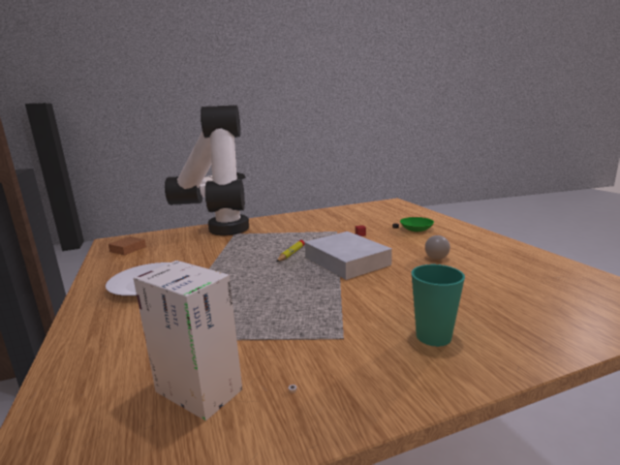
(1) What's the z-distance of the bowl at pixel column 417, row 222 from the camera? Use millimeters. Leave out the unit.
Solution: 1158
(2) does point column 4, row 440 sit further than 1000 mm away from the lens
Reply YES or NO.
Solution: NO.
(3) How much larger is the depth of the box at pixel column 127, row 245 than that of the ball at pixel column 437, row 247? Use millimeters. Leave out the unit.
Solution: 153
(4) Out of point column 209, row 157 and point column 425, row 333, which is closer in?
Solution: point column 425, row 333
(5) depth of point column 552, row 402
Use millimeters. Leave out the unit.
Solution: 1440
